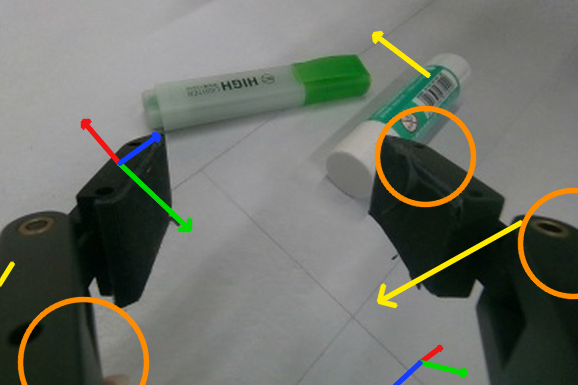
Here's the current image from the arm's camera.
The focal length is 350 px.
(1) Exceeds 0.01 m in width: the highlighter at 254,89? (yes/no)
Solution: yes
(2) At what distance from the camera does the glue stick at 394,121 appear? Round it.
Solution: Around 0.16 m.
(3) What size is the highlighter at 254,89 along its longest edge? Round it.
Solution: It measures roughly 0.12 m.
